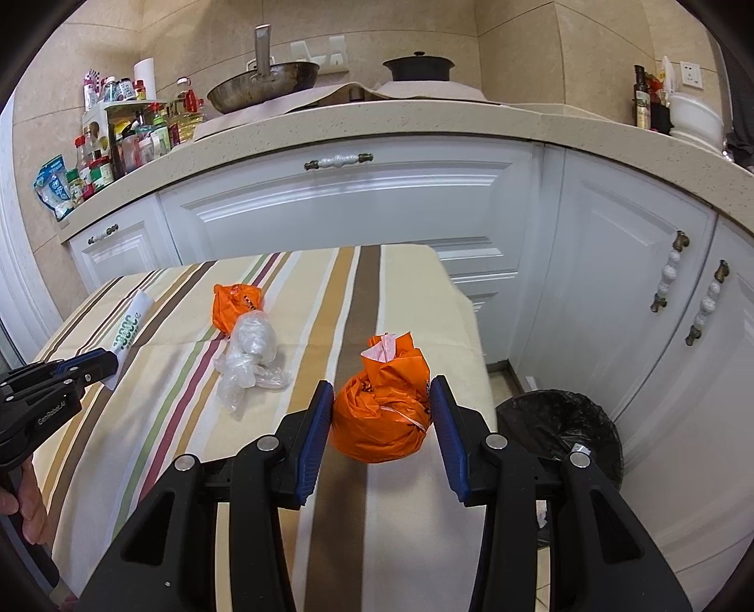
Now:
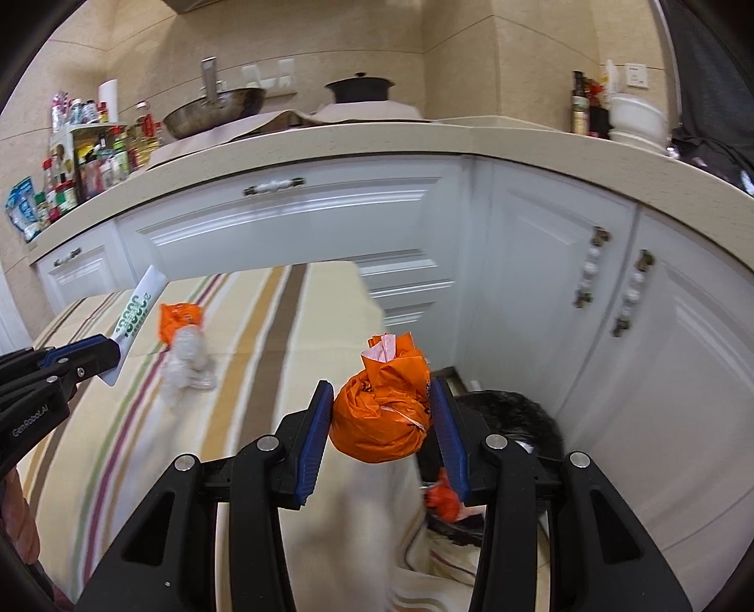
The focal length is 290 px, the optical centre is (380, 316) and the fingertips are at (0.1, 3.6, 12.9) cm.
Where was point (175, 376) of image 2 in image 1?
[238, 373]
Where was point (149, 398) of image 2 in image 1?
[200, 395]
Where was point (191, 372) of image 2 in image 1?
[257, 368]
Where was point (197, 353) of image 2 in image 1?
[266, 346]
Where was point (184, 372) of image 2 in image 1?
[249, 368]
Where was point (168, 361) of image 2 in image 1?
[226, 352]
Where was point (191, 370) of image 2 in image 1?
[257, 366]
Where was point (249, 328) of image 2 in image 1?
[322, 315]
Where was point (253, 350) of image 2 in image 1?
[332, 342]
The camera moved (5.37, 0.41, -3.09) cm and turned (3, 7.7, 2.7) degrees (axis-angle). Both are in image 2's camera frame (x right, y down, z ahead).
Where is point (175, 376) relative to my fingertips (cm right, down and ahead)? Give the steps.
In image 1: (238, 373)
Lens distortion: too large to triangulate
Depth by eye ≈ 20.3 cm
Right of the camera ≈ -18.0 cm
Down from the camera ≈ 5.3 cm
Offset = (right, down, depth) − fingertips = (-18.0, 5.3, 20.3) − (0.1, 3.6, 12.9) = (-18.1, 1.7, 7.4) cm
Between the fingers? no
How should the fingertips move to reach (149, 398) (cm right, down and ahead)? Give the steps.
In image 1: (200, 395)
Lens distortion: too large to triangulate
Depth by eye ≈ 21.1 cm
Right of the camera ≈ -23.0 cm
Down from the camera ≈ 8.2 cm
Offset = (right, down, depth) − fingertips = (-23.0, 8.2, 21.1) − (0.1, 3.6, 12.9) = (-23.1, 4.6, 8.2) cm
Between the fingers? no
